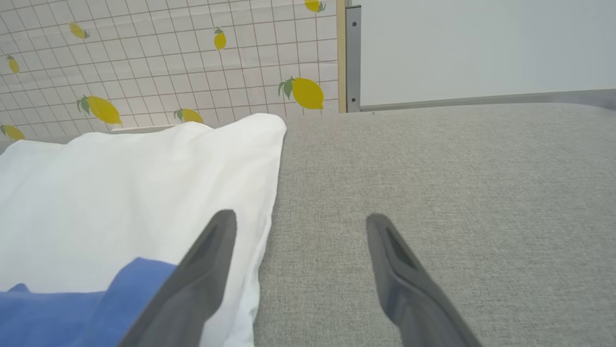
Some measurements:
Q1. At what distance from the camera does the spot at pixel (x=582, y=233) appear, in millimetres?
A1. 218mm.

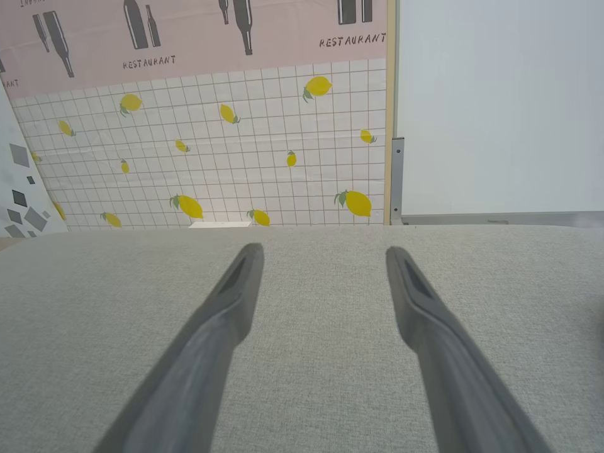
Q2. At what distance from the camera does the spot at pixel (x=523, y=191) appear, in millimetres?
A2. 990mm.

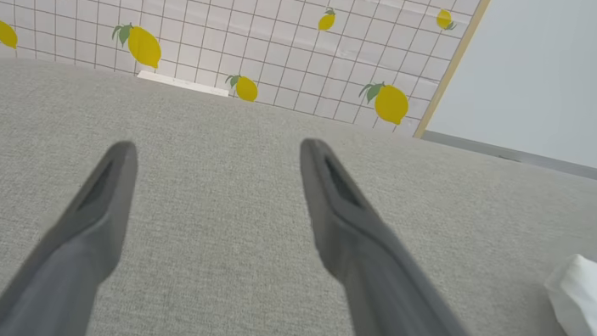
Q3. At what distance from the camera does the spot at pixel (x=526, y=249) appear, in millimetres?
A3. 369mm.

